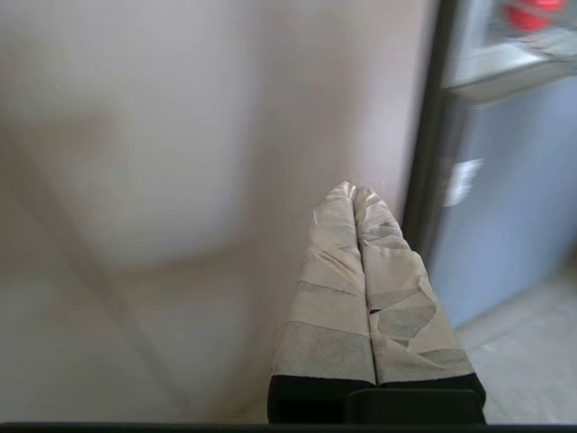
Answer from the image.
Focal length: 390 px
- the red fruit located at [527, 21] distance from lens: 54.6 centimetres
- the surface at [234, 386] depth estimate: 91.0 centimetres
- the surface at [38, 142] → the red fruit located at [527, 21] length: 64.6 centimetres
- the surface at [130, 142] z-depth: 43.7 centimetres
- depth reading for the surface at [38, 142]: 39.9 centimetres
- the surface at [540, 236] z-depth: 92.6 centimetres
